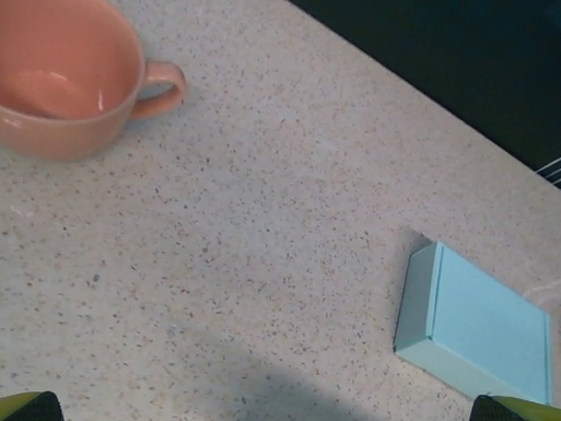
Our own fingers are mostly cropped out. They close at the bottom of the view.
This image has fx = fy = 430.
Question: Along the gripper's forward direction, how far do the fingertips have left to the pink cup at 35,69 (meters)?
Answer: 0.256 m

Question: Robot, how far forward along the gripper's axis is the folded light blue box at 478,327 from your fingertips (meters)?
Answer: 0.249 m

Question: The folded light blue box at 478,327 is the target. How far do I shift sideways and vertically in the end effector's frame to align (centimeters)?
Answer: 19.2 cm to the right and 15.4 cm down

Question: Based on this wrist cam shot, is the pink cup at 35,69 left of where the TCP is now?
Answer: Yes

